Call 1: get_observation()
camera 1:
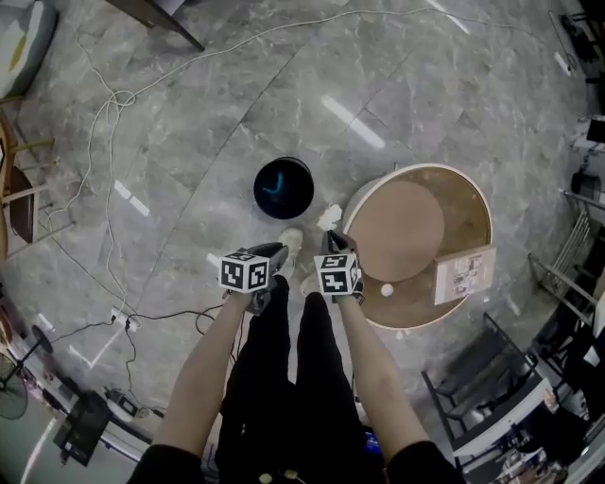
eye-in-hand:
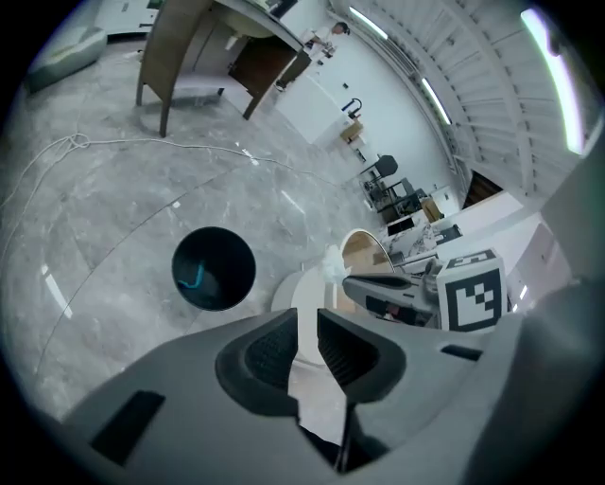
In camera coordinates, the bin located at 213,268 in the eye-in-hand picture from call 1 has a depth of 19.1 inches.
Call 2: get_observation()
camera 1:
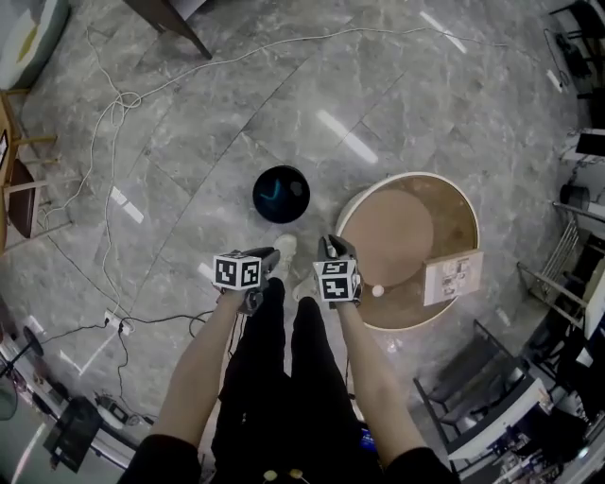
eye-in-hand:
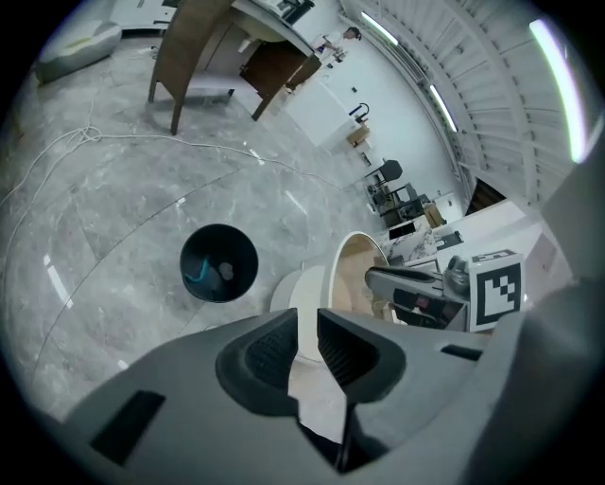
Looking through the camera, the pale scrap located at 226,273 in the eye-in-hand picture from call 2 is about 20.6 inches away.
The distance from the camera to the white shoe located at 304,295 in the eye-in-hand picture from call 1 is 21.4 inches.
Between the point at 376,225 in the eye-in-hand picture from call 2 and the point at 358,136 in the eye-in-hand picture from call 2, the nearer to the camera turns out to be the point at 376,225 in the eye-in-hand picture from call 2.
